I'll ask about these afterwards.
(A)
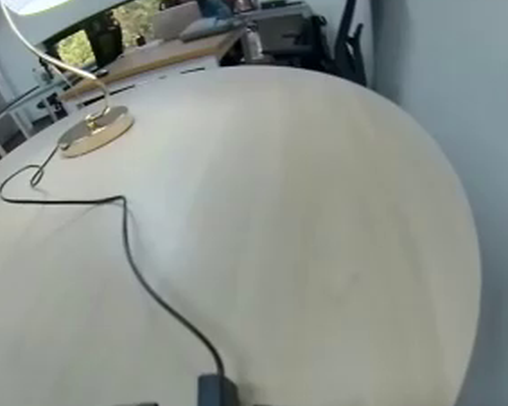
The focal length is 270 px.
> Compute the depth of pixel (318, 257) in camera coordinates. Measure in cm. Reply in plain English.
It's about 18.4 centimetres away.
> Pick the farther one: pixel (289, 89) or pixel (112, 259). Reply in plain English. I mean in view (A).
The more distant is pixel (289, 89).
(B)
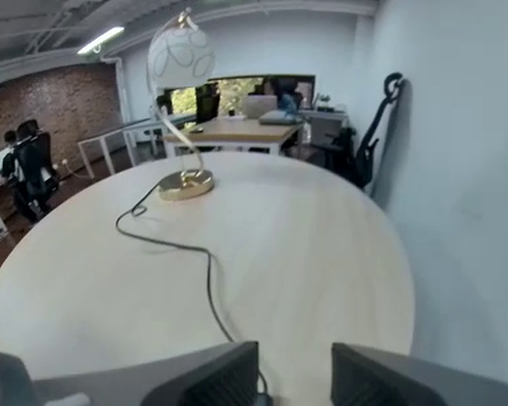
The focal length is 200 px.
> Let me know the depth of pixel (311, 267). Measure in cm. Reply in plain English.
Around 27.1 centimetres.
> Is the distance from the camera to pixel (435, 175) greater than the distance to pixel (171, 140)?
Nope
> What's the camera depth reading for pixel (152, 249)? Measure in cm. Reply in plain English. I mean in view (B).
Somewhere near 34.1 centimetres.
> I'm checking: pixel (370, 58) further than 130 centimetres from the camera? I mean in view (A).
Yep
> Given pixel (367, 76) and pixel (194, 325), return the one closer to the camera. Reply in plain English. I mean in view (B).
The closer one is pixel (194, 325).
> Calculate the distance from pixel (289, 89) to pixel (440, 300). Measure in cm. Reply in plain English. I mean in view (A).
Roughly 41.4 centimetres.
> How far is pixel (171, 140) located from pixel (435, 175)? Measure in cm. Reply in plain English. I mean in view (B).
approx 145.3 centimetres
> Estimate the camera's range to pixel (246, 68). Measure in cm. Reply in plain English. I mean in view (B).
It's 373.5 centimetres away.
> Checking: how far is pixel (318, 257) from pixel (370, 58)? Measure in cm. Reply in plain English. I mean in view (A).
It's about 176.7 centimetres.
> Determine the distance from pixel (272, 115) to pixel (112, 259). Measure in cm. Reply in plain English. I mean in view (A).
It's about 28.5 centimetres.
